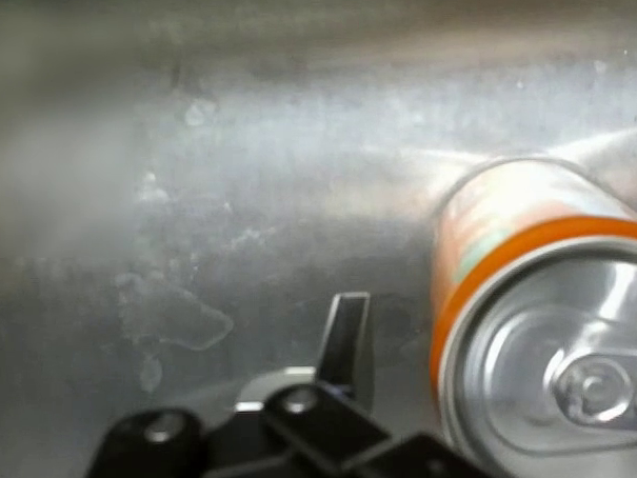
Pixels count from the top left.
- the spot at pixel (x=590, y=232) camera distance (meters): 0.129
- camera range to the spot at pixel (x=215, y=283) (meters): 0.239
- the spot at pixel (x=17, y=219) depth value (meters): 0.234
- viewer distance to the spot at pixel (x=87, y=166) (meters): 0.234
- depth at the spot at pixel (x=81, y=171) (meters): 0.234
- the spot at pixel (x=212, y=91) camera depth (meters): 0.228
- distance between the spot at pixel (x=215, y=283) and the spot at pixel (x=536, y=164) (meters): 0.102
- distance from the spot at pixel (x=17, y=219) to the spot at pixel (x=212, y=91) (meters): 0.066
